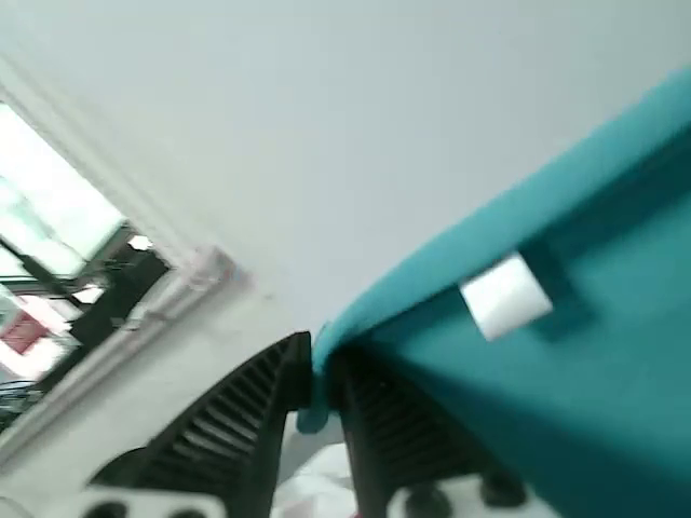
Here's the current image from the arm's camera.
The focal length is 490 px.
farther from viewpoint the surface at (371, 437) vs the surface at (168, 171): The surface at (168, 171).
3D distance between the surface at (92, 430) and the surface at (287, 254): 21.1 inches.
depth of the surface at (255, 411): 3.9 inches.
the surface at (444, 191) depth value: 18.9 inches.
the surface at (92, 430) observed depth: 32.5 inches.
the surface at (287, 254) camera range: 22.0 inches.
